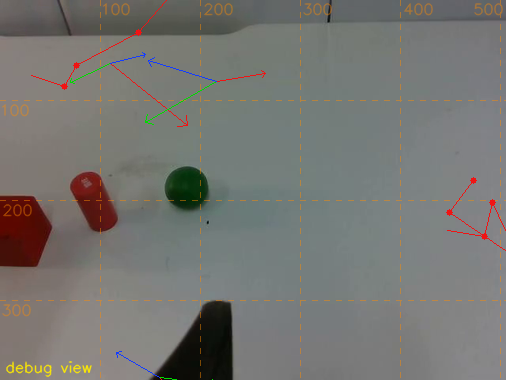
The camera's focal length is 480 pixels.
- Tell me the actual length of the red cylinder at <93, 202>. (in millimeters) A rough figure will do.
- approx. 64 mm
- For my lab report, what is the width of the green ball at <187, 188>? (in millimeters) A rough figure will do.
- approx. 43 mm
